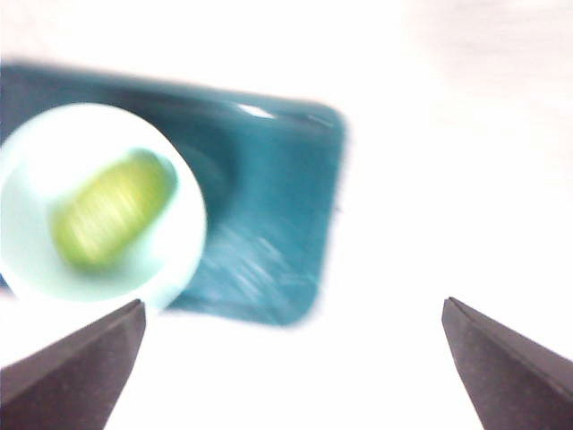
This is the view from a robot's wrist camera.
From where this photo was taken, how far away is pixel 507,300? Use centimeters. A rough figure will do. 29 centimeters
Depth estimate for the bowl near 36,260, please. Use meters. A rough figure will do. 0.24 meters
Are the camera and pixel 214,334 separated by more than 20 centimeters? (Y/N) Y
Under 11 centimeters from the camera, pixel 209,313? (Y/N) N
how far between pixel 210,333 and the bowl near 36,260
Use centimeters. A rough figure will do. 12 centimeters
